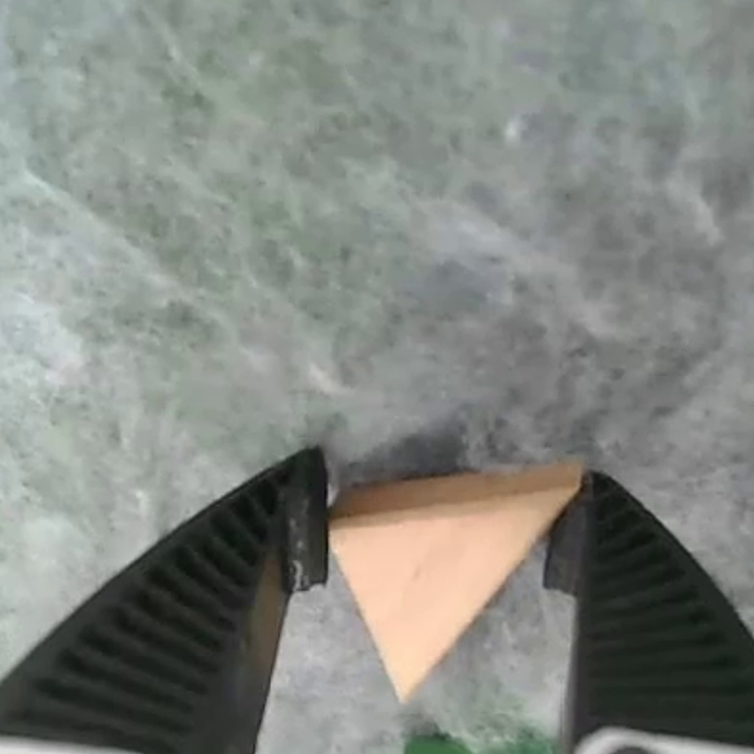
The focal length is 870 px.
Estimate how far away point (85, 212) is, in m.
0.115
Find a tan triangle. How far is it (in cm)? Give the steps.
Location: (436, 568)
Endpoints: (375, 485), (499, 588)
Apparent size = sqrt((499 - 375)^2 + (588 - 485)^2) = 161 px
Real size ≈ 2.2 cm
Distance = focal length * real size / apparent size = 870 * 2.2 / 161 = 11.9 cm
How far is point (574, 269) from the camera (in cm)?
10.9
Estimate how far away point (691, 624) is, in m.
0.093
